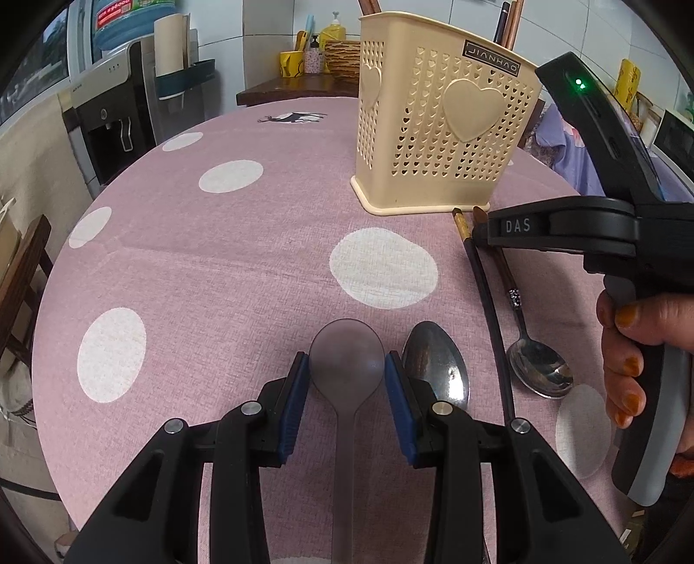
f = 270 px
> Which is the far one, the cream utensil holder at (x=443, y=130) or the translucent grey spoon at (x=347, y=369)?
The more distant is the cream utensil holder.
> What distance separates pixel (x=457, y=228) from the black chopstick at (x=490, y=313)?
Roughly 8.3 centimeters.
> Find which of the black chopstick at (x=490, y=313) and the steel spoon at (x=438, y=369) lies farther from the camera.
Farther: the black chopstick
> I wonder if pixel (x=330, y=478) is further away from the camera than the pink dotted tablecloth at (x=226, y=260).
nope
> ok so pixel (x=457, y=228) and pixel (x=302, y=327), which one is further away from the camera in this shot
That would be pixel (x=457, y=228).
